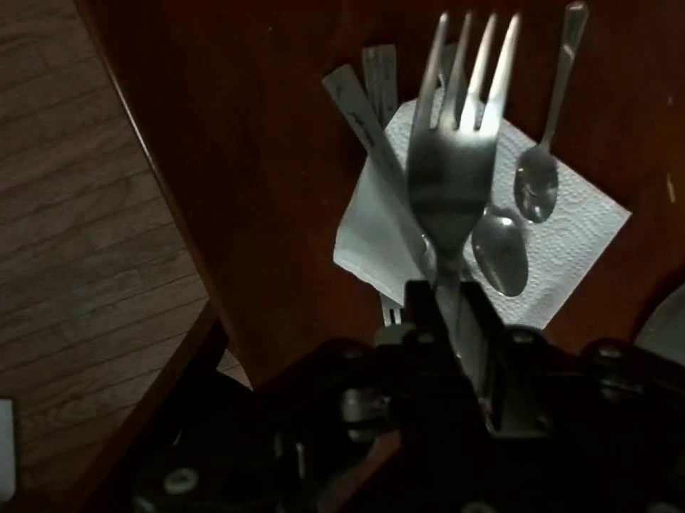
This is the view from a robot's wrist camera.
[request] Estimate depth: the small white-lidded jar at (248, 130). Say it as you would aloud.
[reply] no small white-lidded jar visible
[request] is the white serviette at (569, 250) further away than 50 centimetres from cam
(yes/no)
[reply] no
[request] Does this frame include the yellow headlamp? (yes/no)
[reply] no
